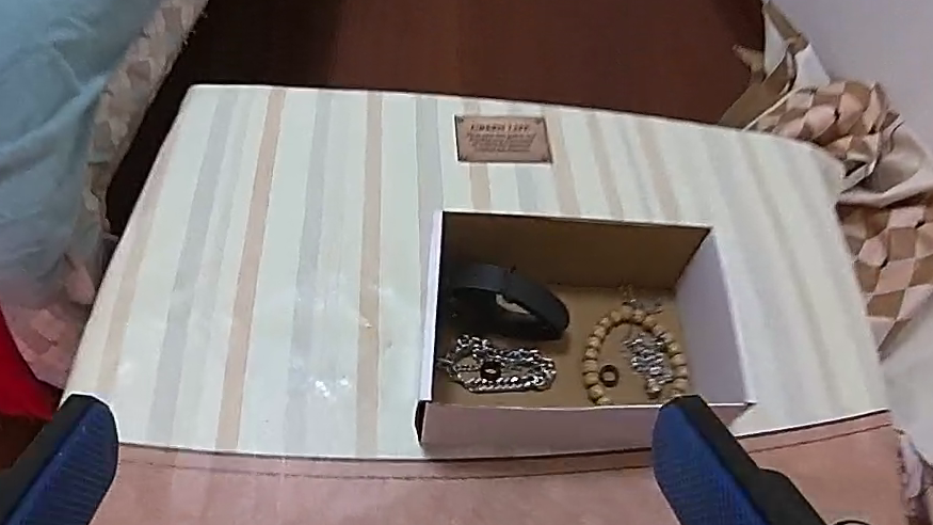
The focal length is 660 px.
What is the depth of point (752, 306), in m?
0.413
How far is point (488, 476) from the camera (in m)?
0.352
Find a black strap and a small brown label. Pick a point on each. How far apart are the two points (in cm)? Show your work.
Black strap: at (492, 301), depth ≈ 37.8 cm
Small brown label: at (485, 137), depth ≈ 51.4 cm
Gap in the image plane ≈ 11.3 cm
Depth gap = 51.4 - 37.8 = 13.6 cm
Total distance = √(gap in the image plane² + depth gap²) = √(11.3² + 13.6²) = 17.7 cm
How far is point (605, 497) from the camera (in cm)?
33.9
